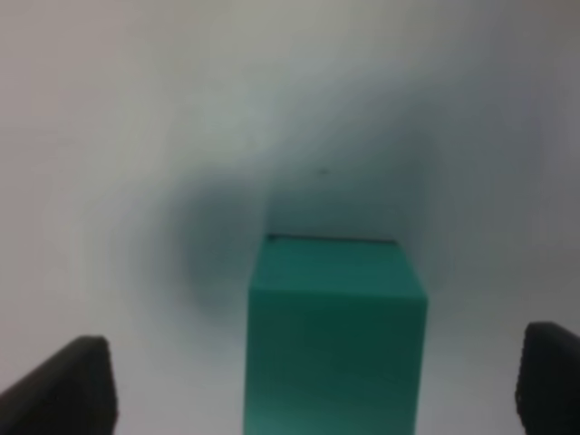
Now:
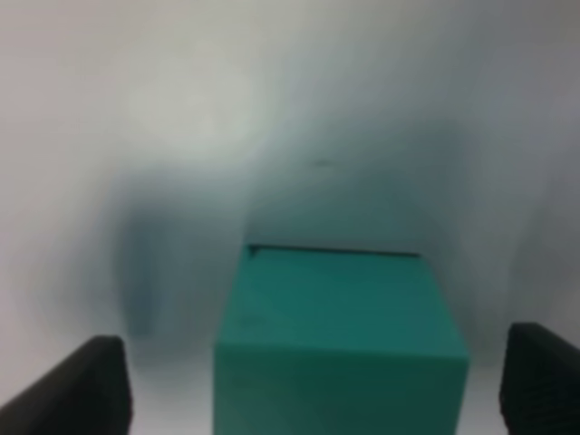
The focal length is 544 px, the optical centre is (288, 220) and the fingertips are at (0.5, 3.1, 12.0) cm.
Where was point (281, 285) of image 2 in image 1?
[291, 260]
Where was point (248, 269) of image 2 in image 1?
[268, 249]
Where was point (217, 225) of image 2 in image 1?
[245, 218]
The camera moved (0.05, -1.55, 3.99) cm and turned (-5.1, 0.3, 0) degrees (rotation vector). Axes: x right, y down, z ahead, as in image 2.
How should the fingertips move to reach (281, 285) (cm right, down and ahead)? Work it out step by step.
Same point in image 1: (291, 260)
Lens distortion: small
Corrected for the turn = (291, 260) rotated by (5.1, -0.3, 0) degrees = (288, 212)
Disparity in y = 212 - 285 = -73 px
Pixels from centre = 212 - 220 = -8 px
Depth = (focal length × move down - pixels from centre × move ahead) / disparity = (544 × (-1.55) - (-8) × 3.99) / (-73) = (-843.2 - (-31.92)) / (-73) = -811.28 / (-73) = 11.1 cm
Right of the camera = (x - centre x) × depth / focal length = (281 - 288) × 11.1 / 544 = -0.1 cm
Down from the camera = (y - centre y) × depth / focal length = (285 - 220) × 11.1 / 544 = 1.3 cm
From the fingertips = (right, down, depth) - fingertips = (-0.1, 1.3, 11.1) - (0.5, 3.1, 12.0) = (-0.6, -1.8, -0.9) cm
Between the fingers? no
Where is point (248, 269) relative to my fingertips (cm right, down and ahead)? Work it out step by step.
Same point in image 1: (268, 249)
Lens distortion: small
Corrected for the turn = (268, 249) rotated by (5.1, -0.3, 0) degrees = (265, 201)
Disparity in y = 201 - 269 = -68 px
Pixels from centre = 201 - 220 = -19 px
Depth = (focal length × move down - pixels from centre × move ahead) / disparity = (544 × (-1.55) - (-19) × 3.99) / (-68) = (-843.2 - (-75.81)) / (-68) = -767.39 / (-68) = 11.3 cm
Right of the camera = (x - centre x) × depth / focal length = (248 - 288) × 11.3 / 544 = -0.8 cm
Down from the camera = (y - centre y) × depth / focal length = (269 - 220) × 11.3 / 544 = 1.0 cm
From the fingertips = (right, down, depth) - fingertips = (-0.8, 1.0, 11.3) - (0.5, 3.1, 12.0) = (-1.3, -2.1, -0.7) cm
Between the fingers? no
